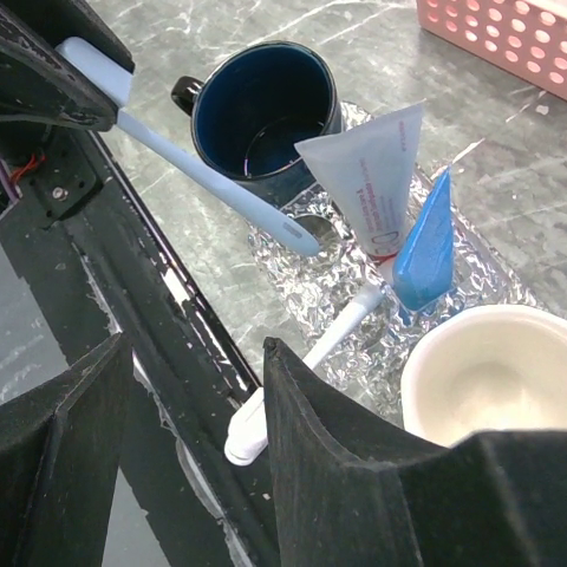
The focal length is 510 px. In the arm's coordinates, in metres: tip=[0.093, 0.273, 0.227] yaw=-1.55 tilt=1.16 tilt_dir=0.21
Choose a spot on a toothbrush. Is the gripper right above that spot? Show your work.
Toothbrush: pixel (112, 79)
Where the gripper would land: (337, 382)
Error right in the picture ≈ -0.026 m
Error up in the picture ≈ 0.089 m
Picture right, in the arm's axes = (cos(yaw), sin(yaw)) = (cos(-1.55), sin(-1.55)) = (0.021, -1.000)
Picture up, in the arm's axes = (-sin(yaw), cos(yaw)) = (1.000, 0.021)
Move = error right · picture right + error up · picture up = -0.026 · (0.021, -1.000) + 0.089 · (1.000, 0.021) = (0.088, 0.028) m
Target = tip + move = (0.093, 0.273) + (0.088, 0.028) = (0.181, 0.301) m
Distance to move = √(0.088² + 0.028²) = 0.092 m
Lined up (within 0.02 m)? 0.092 ≥ 0.02, so no
